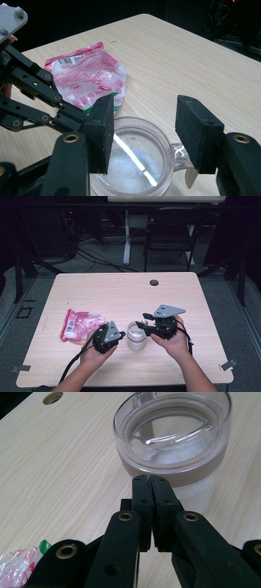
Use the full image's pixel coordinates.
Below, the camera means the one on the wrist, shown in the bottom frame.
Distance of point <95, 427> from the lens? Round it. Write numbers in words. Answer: Twelve inches
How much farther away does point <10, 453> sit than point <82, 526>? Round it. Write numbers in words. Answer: Five inches
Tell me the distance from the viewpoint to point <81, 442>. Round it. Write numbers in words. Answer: Eleven inches
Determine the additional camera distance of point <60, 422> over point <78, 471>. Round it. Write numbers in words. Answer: Three inches
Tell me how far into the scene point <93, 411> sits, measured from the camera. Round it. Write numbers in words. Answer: Thirteen inches
